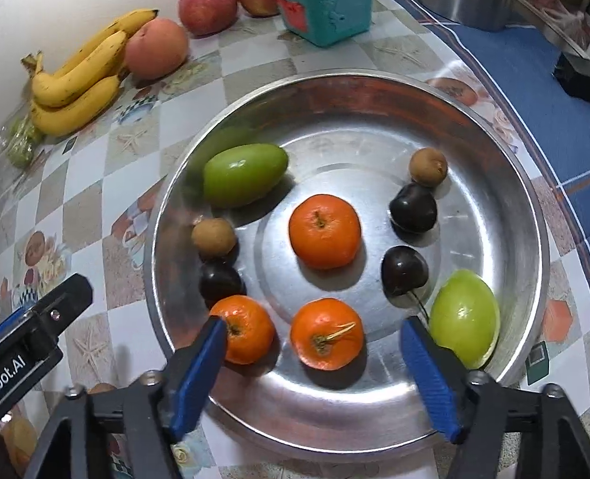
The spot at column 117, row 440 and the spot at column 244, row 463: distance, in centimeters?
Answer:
11.0 cm
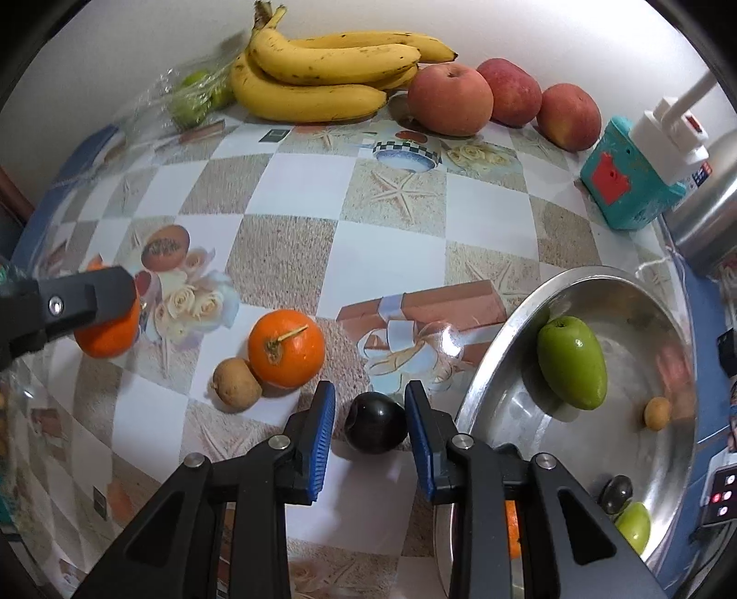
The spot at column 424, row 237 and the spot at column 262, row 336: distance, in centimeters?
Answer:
10.9 cm
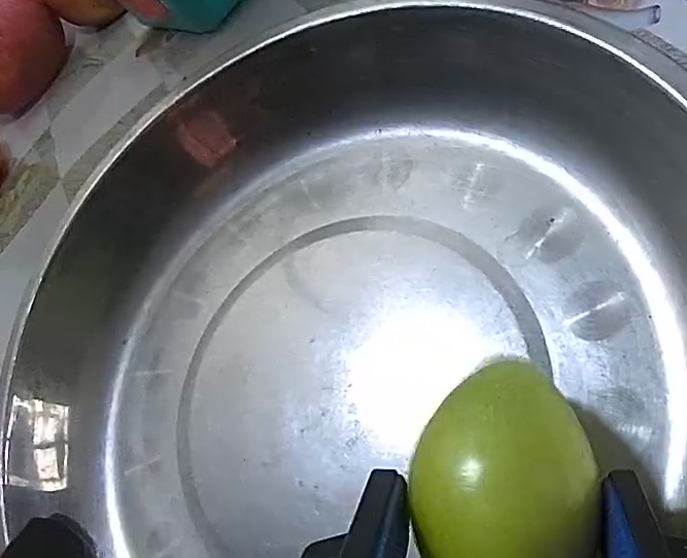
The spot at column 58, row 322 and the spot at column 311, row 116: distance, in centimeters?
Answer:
11.1 cm
